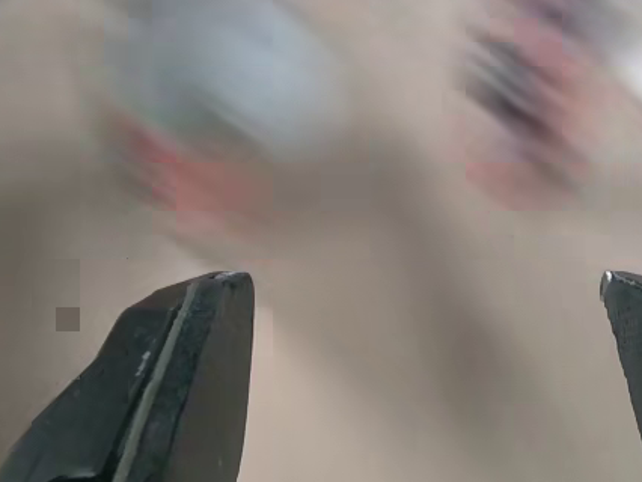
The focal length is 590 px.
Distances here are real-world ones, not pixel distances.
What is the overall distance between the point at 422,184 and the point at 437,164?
2.2 cm

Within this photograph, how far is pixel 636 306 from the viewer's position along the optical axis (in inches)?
3.46

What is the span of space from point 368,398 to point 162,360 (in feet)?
0.591

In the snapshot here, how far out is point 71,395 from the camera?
0.211 ft

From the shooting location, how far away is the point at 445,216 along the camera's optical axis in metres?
0.325

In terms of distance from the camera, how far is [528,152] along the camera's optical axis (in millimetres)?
364

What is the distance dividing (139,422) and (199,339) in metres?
0.013

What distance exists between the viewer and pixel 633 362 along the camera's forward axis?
90 millimetres

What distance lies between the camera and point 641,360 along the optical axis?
0.284ft

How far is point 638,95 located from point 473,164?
6.52 inches

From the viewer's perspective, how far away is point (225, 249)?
30.4cm

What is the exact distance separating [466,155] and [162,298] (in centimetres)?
30.9

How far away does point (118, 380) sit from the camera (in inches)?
2.56

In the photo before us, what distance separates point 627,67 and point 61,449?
0.496 meters

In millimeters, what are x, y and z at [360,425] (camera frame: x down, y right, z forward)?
(70, 15, 227)

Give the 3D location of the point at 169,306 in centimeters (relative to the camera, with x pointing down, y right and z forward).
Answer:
(0.8, -1.9, 7.6)

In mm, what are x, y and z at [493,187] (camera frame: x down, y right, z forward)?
(-32, 101, 342)

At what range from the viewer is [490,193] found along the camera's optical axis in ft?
1.109
